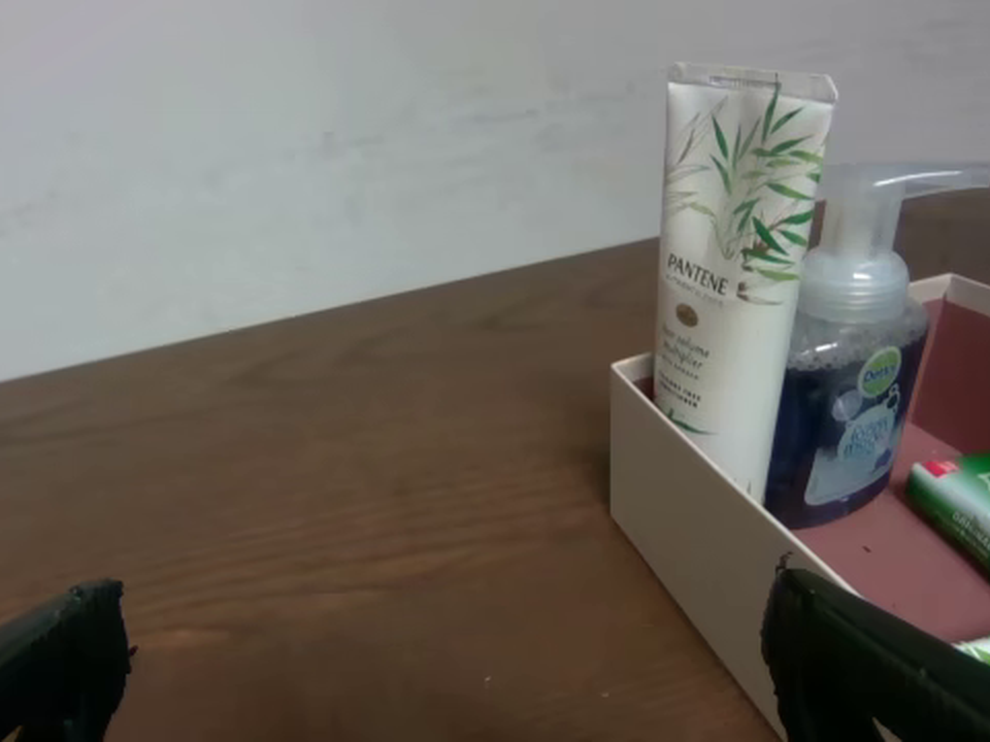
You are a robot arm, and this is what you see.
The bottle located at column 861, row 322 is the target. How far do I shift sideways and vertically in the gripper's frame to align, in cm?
The sideways and vertical offset from the gripper's axis to the bottle located at column 861, row 322 is 18 cm to the right and 3 cm down.
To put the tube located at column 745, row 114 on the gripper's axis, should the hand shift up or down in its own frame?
In the gripper frame, the vertical direction toward the tube located at column 745, row 114 is up.
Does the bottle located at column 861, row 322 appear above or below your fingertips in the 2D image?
In the 2D image, the bottle located at column 861, row 322 is above the fingertips.
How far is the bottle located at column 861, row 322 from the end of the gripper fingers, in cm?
The distance separating the bottle located at column 861, row 322 from the fingertips is 25 cm.
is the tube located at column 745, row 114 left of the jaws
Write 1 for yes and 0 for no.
0
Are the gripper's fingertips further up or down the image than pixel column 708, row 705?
The gripper's fingertips are further up in the image.
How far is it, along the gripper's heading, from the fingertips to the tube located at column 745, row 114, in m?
Only counting the approach direction, the tube located at column 745, row 114 is forward of the fingertip plane by 0.16 m.
